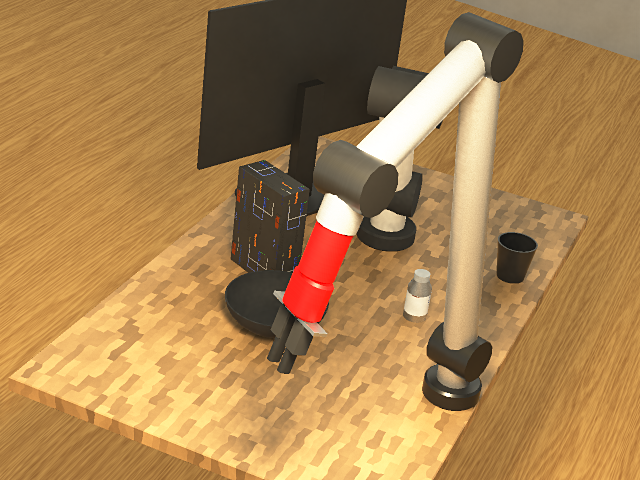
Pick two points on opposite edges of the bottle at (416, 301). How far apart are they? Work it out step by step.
Actual size: about 10.4 cm
Opposite edges: (413, 321), (423, 269)
Apparent size = sqrt((423 - 413)^2 + (321 - 269)^2) = 53 px
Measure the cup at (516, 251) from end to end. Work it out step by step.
Actual size: about 10.6 cm
Opposite edges: (513, 283), (518, 233)
Apparent size = sqrt((518 - 513)^2 + (283 - 233)^2) = 50 px
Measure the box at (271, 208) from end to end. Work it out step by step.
Actual size: about 19.7 cm
Opposite edges: (266, 269), (275, 167)
Apparent size = sqrt((275 - 266)^2 + (269 - 167)^2) = 102 px
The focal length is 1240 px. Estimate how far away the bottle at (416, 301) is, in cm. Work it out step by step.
Distance from the camera = focal length * actual size / apparent size = 1240 * 10.4 / 53 = 243.3 cm
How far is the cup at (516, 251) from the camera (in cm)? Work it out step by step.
Distance from the camera = focal length * actual size / apparent size = 1240 * 10.6 / 50 = 262.9 cm
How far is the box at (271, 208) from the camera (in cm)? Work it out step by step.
Distance from the camera = focal length * actual size / apparent size = 1240 * 19.7 / 102 = 239.5 cm
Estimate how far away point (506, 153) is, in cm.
473.0
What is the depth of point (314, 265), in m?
1.66
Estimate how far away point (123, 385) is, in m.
2.10
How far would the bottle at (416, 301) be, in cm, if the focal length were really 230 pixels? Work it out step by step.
Distance from the camera = focal length * actual size / apparent size = 230 * 10.4 / 53 = 45.1 cm
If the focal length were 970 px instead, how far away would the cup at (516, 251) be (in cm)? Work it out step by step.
Distance from the camera = focal length * actual size / apparent size = 970 * 10.6 / 50 = 205.6 cm
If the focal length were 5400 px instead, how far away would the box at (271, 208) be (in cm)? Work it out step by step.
Distance from the camera = focal length * actual size / apparent size = 5400 * 19.7 / 102 = 1042.9 cm
